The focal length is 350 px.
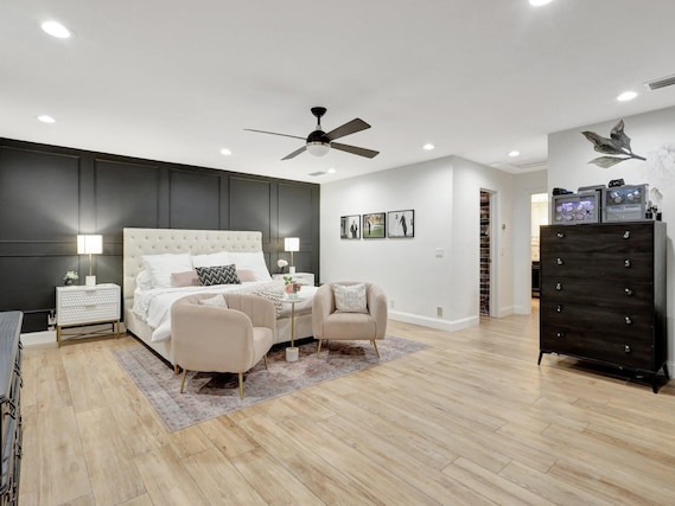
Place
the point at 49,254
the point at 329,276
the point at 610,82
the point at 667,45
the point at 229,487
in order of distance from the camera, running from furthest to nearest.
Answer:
the point at 329,276 > the point at 49,254 > the point at 610,82 > the point at 667,45 > the point at 229,487

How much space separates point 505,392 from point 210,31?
11.9 feet

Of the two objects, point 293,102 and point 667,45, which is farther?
point 293,102

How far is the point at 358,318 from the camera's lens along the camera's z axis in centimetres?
398

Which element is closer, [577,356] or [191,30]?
[191,30]

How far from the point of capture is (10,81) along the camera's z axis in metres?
2.85

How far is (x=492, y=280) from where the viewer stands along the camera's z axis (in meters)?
6.26

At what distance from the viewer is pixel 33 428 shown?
8.23 ft

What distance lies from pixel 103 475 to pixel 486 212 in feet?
20.6

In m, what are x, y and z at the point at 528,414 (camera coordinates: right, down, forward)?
(1.49, 1.26, 2.69)

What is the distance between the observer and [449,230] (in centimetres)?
520

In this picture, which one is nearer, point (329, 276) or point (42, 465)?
point (42, 465)

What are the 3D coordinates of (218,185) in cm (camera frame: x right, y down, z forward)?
(-209, -119, 615)

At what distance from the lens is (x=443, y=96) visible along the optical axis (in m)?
3.14

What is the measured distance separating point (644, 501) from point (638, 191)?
2715 mm

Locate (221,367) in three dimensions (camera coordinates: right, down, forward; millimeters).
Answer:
(-1000, 992, 2999)

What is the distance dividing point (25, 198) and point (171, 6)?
4140mm

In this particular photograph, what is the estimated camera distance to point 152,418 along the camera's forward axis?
2.65m

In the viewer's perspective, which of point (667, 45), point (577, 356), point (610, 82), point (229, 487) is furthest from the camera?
point (577, 356)

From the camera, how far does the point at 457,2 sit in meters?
1.92

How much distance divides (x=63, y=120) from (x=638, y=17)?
5.00 meters

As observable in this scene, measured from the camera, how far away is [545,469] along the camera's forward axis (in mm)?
2022

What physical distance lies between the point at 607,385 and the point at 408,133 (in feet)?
10.8
